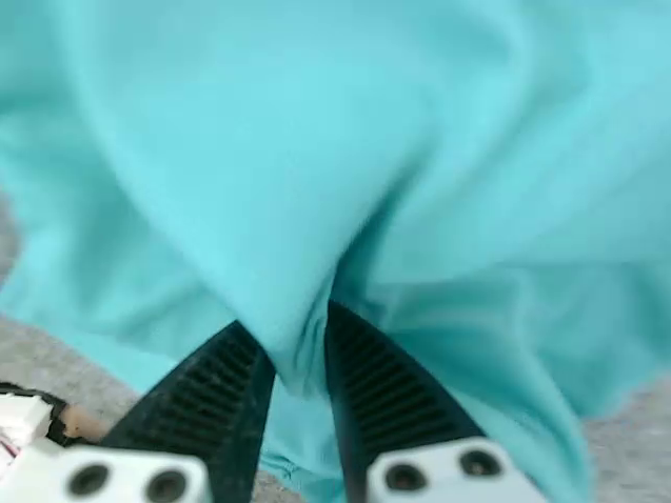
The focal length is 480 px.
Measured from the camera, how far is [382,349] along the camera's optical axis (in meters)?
0.108

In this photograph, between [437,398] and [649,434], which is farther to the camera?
[649,434]

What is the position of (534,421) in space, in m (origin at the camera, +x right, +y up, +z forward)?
(0.062, -0.053, 0.150)

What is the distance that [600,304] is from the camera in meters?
0.147

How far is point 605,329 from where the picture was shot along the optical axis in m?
0.151

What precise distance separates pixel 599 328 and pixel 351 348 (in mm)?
89

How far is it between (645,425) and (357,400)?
15.1cm

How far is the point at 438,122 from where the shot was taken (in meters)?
0.119

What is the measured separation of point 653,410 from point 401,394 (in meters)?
0.139

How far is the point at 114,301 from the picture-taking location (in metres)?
0.158

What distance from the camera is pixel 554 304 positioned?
146 mm

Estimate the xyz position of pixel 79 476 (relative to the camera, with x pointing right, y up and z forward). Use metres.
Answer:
(-0.039, -0.034, 0.073)

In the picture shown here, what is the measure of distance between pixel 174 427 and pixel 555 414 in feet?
0.383

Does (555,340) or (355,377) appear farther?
(555,340)

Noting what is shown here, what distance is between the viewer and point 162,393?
0.303 feet

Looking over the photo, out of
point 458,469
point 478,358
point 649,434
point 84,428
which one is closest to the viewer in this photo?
point 458,469

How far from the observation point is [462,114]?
0.386ft
